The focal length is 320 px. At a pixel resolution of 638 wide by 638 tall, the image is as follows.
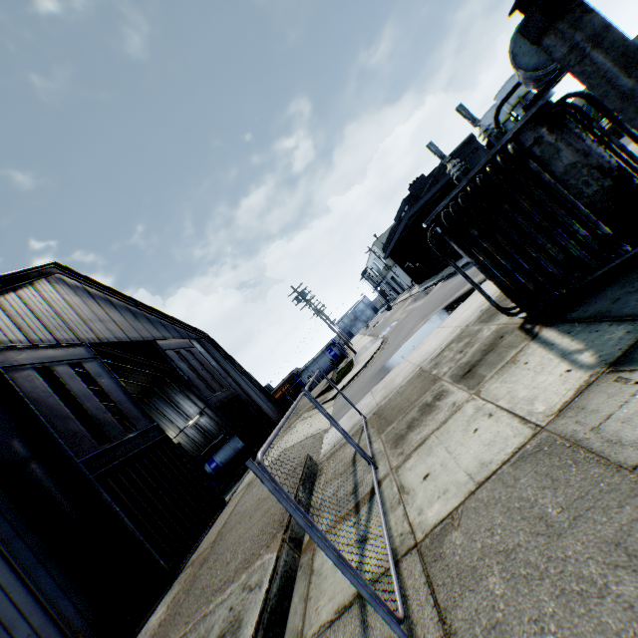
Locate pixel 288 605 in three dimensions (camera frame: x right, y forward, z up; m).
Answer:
(-0.47, 4.91, -4.41)

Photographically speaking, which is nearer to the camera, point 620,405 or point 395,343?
point 620,405

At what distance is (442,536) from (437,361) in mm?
6047

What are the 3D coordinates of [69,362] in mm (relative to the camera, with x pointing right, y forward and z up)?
(-11027, 14086, -1915)

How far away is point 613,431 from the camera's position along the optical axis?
3.04 meters

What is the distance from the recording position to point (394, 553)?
4055 mm

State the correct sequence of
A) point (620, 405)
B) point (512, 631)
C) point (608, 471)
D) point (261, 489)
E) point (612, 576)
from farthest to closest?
1. point (261, 489)
2. point (620, 405)
3. point (608, 471)
4. point (512, 631)
5. point (612, 576)

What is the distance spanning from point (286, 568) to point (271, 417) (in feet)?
75.9

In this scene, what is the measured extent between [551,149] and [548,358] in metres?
3.38

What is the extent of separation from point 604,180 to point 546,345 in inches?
107

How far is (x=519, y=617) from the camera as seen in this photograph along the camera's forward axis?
7.88 ft

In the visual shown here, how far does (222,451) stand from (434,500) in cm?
2700

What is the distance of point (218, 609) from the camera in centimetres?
557

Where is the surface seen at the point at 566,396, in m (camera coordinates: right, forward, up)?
(3.05, 3.92, -0.95)

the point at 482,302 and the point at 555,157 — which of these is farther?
the point at 482,302

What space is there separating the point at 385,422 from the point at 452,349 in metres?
2.81

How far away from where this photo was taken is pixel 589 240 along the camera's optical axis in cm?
495

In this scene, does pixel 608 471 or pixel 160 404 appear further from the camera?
pixel 160 404

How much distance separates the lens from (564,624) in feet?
7.10

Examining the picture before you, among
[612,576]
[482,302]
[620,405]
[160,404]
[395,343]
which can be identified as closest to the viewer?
[612,576]

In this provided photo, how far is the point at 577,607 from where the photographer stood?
2182mm

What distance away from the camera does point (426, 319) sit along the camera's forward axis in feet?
58.6

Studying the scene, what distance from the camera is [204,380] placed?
23031 millimetres
